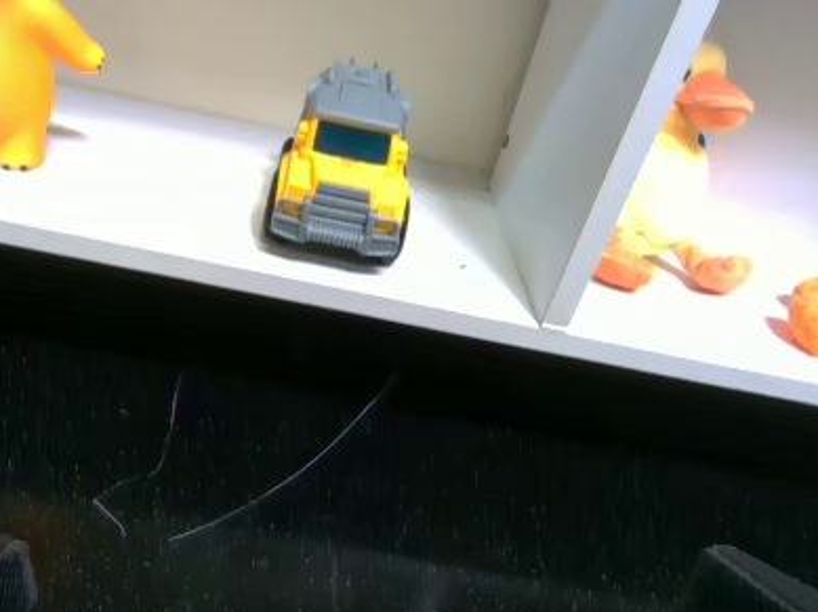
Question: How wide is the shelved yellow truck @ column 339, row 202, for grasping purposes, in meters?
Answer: 0.05

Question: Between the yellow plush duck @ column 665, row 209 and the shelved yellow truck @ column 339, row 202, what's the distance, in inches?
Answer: 7

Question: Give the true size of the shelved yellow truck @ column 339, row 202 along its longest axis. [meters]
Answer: 0.08

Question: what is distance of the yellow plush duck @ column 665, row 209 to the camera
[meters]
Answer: 0.34

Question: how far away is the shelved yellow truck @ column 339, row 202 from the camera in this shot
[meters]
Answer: 0.28

